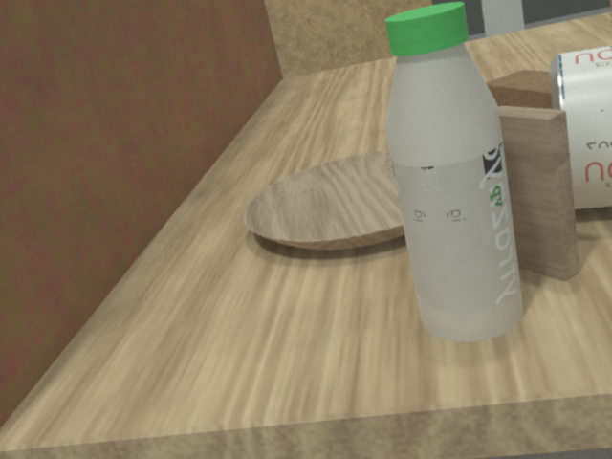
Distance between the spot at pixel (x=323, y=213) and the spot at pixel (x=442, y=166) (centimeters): 20.0
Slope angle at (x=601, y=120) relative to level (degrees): 67
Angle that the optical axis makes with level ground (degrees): 22
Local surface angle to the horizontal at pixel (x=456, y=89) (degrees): 70
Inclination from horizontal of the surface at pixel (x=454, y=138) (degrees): 90
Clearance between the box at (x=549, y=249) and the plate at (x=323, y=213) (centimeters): 5.3
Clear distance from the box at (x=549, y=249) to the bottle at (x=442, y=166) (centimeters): 2.2
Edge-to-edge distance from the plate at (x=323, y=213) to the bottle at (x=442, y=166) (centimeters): 6.0
